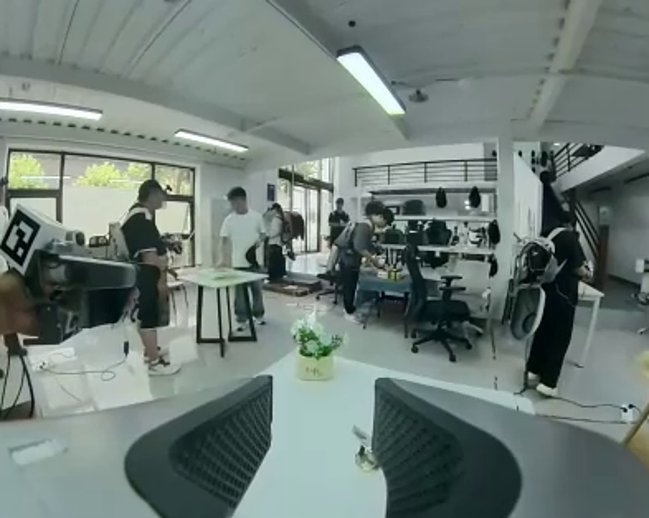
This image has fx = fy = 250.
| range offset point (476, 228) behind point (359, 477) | 9.3ft |
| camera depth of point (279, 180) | 19.3ft |
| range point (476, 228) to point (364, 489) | 12.0ft |
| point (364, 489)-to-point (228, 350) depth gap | 6.6ft |
